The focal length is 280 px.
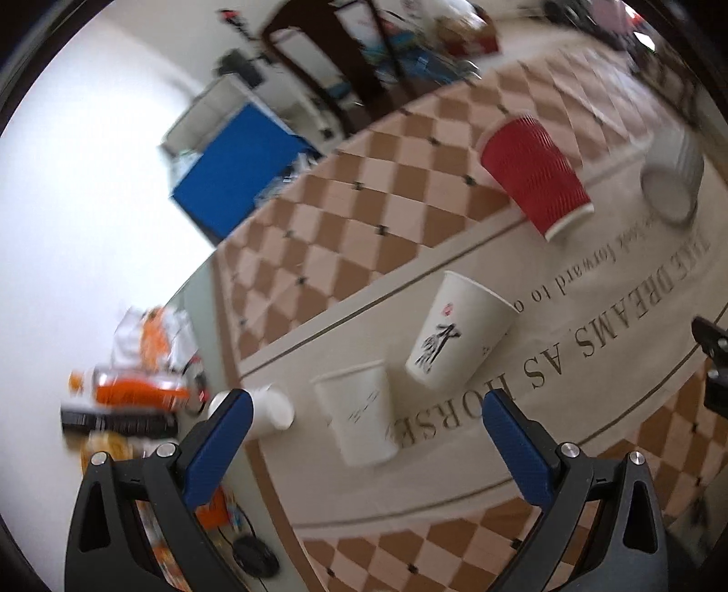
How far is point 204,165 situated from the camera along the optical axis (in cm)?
76.7

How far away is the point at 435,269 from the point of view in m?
0.294

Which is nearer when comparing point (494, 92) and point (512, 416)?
point (512, 416)

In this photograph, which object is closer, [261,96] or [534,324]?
[534,324]

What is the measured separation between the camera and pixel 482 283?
0.268 m

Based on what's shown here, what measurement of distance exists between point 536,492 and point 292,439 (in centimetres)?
32.2

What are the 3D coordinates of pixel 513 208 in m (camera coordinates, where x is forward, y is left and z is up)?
(0.267, -0.164, 0.112)

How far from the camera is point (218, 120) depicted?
79.3cm

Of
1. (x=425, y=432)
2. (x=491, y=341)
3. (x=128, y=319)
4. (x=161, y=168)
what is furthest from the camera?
(x=161, y=168)

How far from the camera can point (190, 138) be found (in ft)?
2.641

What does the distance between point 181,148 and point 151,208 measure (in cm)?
37.4

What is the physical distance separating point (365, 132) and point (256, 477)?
1.830 feet

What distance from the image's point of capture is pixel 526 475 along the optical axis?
0.070 m

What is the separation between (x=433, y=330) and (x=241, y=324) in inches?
12.18

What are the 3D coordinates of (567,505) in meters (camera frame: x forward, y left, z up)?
(0.044, -0.052, -0.051)

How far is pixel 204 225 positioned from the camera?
2.907 feet

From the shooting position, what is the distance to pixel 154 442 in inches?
14.60
